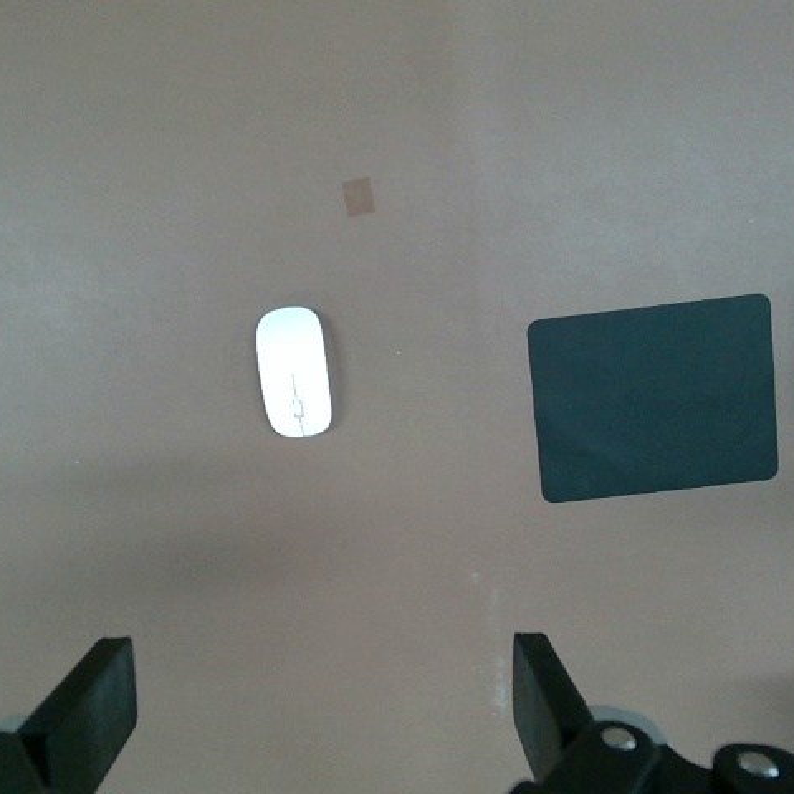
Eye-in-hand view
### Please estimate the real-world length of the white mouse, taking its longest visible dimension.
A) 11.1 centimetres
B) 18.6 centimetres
A

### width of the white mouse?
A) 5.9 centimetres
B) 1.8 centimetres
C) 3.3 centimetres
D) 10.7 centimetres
A

